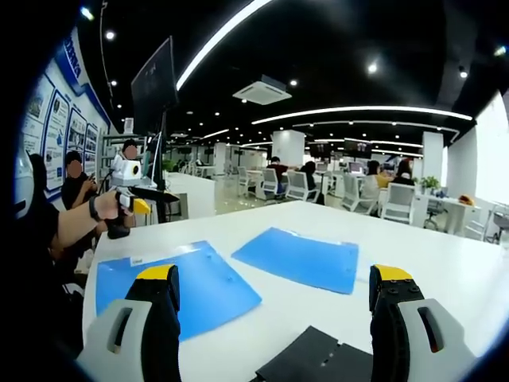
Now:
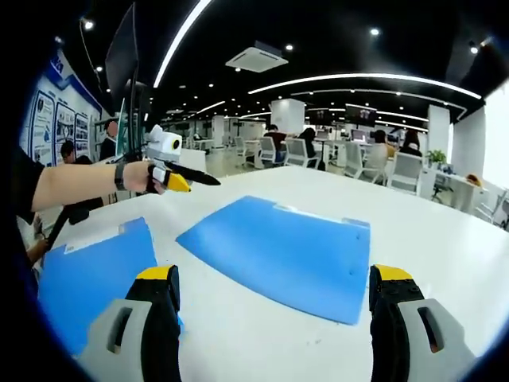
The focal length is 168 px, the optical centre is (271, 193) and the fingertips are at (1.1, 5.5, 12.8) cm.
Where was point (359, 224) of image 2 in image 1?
[352, 245]
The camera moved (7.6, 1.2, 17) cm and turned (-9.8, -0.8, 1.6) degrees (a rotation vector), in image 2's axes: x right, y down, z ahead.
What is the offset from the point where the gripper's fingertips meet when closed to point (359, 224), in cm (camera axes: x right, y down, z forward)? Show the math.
In image 1: (352, 245)
Lens distortion: too large to triangulate
Estimated depth ≈ 32.0 cm
Right of the camera ≈ 18.6 cm
Down from the camera ≈ 6.7 cm
Offset = (right, down, depth) - fingertips = (18.6, 6.7, 32.0) - (1.1, 5.5, 12.8) = (17.5, 1.2, 19.2) cm
If I closed now, would that point be between the fingertips? no
